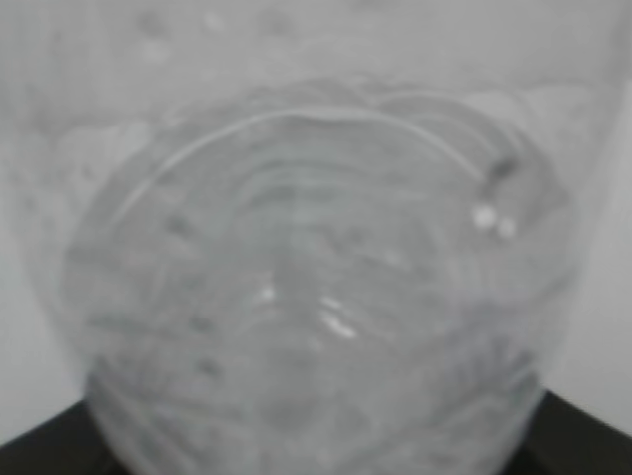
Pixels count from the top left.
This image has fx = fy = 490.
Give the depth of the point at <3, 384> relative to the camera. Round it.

0.22 meters.

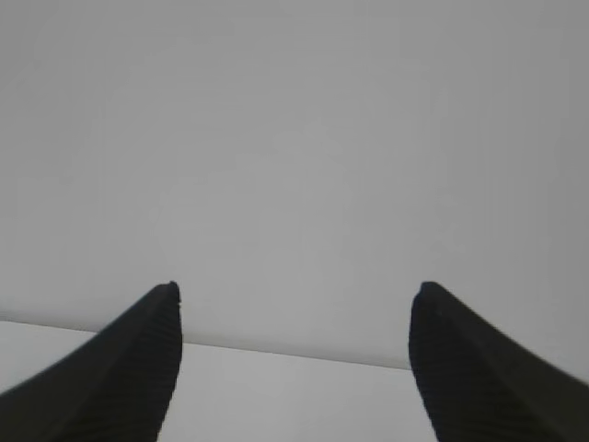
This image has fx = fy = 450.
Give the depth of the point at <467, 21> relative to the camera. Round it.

0.38 meters.

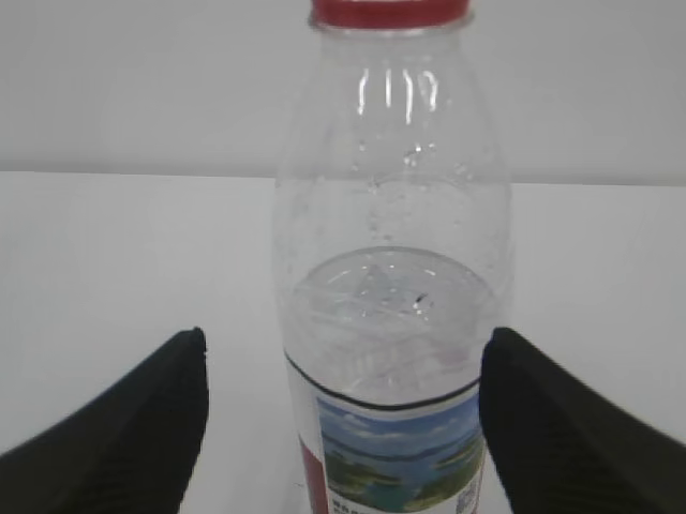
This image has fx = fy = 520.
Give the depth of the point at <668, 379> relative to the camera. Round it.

0.27 meters.

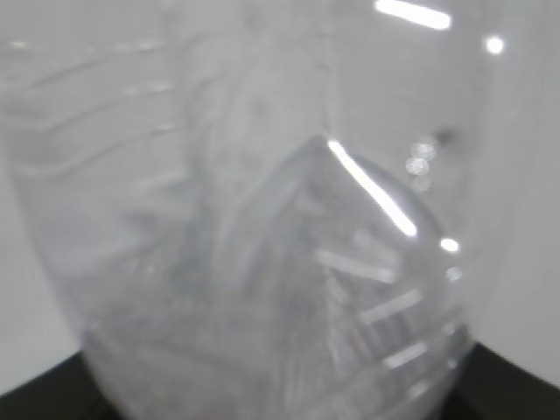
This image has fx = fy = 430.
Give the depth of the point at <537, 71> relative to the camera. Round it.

0.32 meters.

